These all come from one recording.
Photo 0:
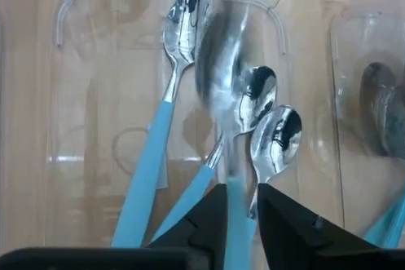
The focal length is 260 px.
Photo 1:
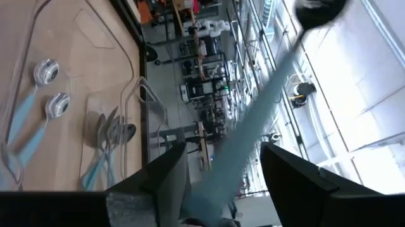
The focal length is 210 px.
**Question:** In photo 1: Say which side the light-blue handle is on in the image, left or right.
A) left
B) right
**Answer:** A

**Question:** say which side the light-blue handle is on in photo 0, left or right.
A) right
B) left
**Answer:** B

